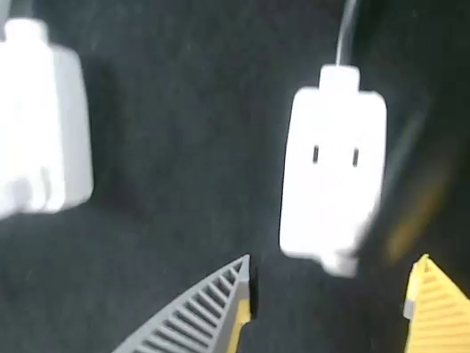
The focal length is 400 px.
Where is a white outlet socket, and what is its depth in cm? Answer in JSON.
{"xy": [334, 169], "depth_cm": 12.0}
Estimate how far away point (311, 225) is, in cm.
12.3
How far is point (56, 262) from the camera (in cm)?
15.2
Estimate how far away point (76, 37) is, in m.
0.135
